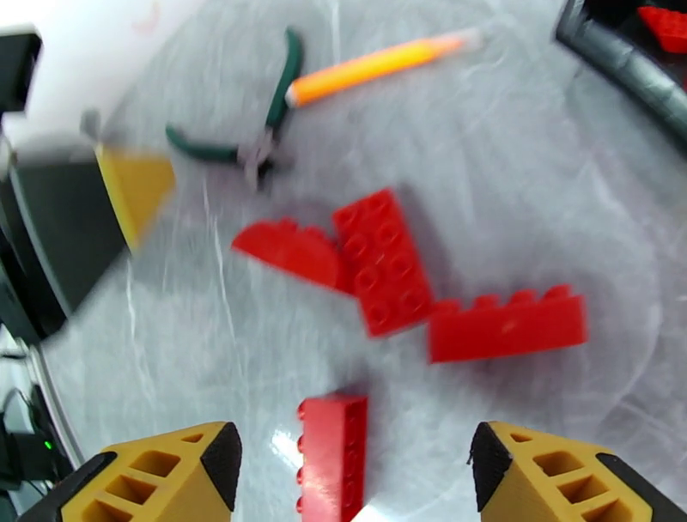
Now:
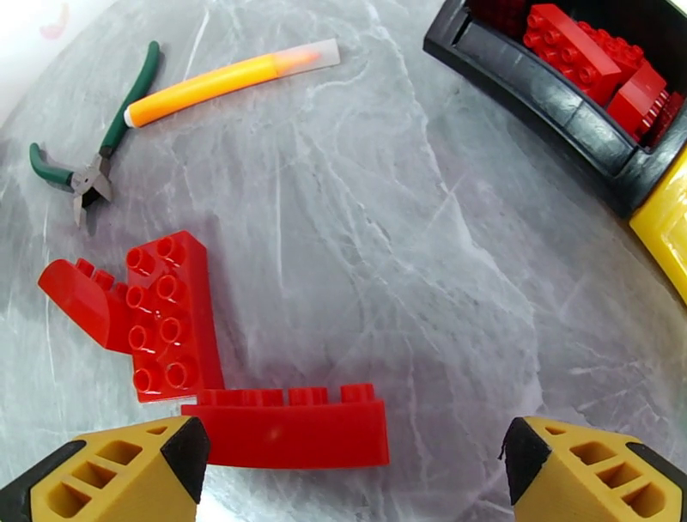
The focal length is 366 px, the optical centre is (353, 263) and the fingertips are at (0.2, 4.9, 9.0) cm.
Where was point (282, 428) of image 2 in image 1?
[513, 322]
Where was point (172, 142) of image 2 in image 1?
[344, 116]
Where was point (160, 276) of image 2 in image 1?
[378, 227]
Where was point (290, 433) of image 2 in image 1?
[518, 325]
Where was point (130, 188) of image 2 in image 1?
[309, 158]
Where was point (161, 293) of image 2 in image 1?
[382, 240]
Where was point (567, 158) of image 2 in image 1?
[663, 130]
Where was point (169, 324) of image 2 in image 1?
[396, 265]
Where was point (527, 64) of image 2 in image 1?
[635, 55]
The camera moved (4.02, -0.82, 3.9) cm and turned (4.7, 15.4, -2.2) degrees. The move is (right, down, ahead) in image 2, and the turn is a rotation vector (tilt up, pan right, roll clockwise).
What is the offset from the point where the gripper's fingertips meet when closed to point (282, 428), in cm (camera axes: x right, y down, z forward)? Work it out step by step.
Same point in image 1: (513, 322)
Lens distortion: too large to triangulate
Depth by eye ≈ 9.4 cm
Right of the camera ≈ -2.0 cm
Down from the camera ≈ 4.7 cm
Offset = (right, down, depth) - fingertips = (-2.0, 4.7, 9.4) - (0.2, 4.9, 9.0) = (-2.2, -0.2, 0.4) cm
Between the fingers? maybe
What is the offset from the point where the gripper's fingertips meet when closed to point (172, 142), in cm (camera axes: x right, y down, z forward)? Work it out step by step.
Same point in image 1: (344, 116)
Lens distortion: too large to triangulate
Depth by eye ≈ 17.2 cm
Right of the camera ≈ -9.9 cm
Down from the camera ≈ -6.6 cm
Offset = (right, down, depth) - fingertips = (-9.9, -6.6, 17.2) - (0.2, 4.9, 9.0) = (-10.1, -11.5, 8.2) cm
Between the fingers? no
